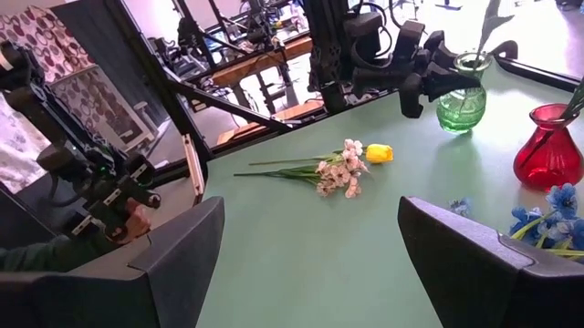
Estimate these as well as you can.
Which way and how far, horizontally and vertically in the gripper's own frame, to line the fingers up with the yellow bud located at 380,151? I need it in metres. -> Move 0.145 metres to the right and 0.111 metres down.
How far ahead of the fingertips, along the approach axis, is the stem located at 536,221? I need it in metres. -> The stem located at 536,221 is 0.135 metres ahead.
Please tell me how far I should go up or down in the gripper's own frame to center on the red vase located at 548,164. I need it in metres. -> The up/down move of the end effector in its own frame that lines it up with the red vase located at 548,164 is 0.073 metres down.
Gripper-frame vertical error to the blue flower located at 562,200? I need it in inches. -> Shift 2.5 inches down.
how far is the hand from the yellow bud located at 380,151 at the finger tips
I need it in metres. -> About 0.438 metres.
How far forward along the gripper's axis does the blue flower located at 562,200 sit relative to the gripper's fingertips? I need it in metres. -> 0.128 metres more.
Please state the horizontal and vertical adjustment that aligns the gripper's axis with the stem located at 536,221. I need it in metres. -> To line the gripper up with the stem located at 536,221 in its own frame, it should move 0.212 metres to the right and 0.089 metres down.
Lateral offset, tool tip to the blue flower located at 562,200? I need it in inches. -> Approximately 8.7 inches to the right.
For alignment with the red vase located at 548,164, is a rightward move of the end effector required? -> Yes.
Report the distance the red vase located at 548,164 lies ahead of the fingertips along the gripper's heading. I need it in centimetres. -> Approx. 23.8 centimetres.
